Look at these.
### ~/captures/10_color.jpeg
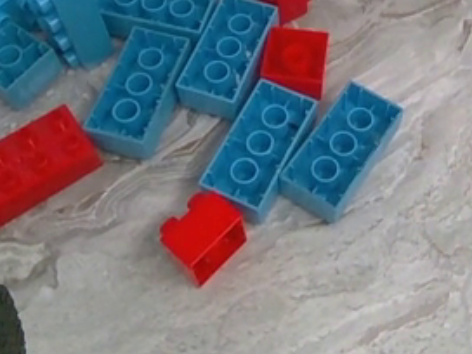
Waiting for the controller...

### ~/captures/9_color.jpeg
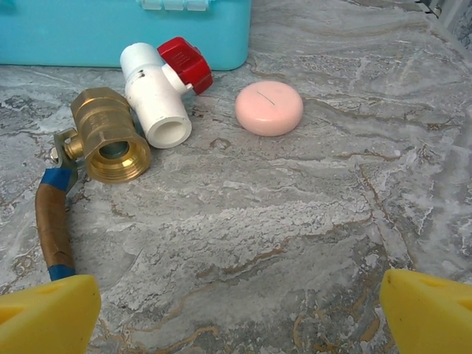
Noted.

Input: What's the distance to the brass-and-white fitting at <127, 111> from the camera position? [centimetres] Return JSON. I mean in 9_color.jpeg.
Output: {"value_cm": 18.7}
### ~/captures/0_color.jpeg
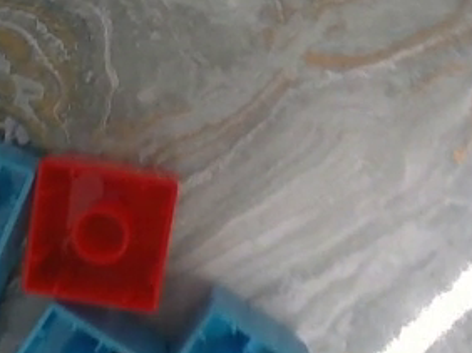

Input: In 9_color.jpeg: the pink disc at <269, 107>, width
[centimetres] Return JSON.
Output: {"value_cm": 4.9}
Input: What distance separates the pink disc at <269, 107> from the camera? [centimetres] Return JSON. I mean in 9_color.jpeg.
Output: {"value_cm": 20.1}
